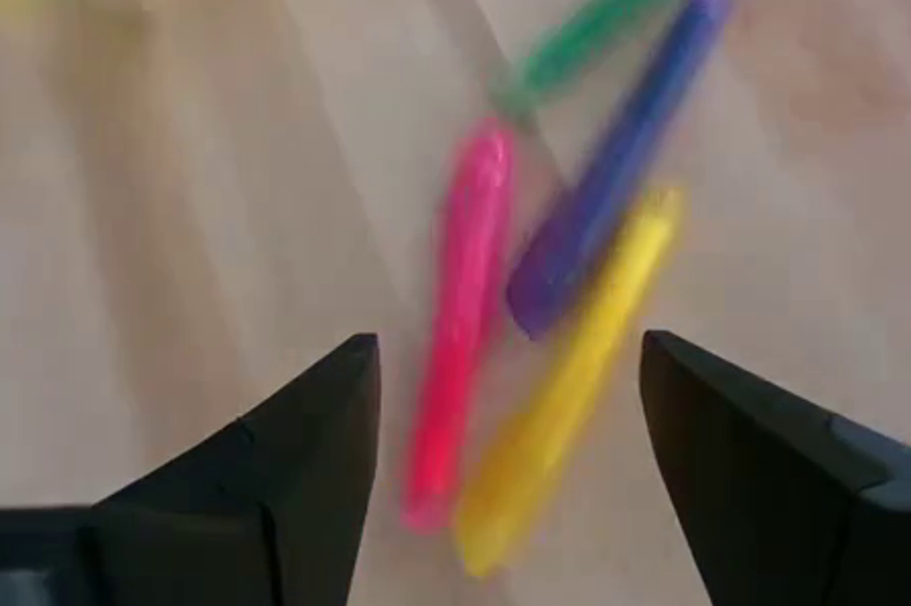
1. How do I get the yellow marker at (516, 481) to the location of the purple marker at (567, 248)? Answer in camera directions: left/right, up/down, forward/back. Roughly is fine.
right 12 mm / up 48 mm / forward 10 mm
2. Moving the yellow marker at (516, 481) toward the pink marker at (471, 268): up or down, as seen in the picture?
up
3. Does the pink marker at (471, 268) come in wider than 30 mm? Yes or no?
no
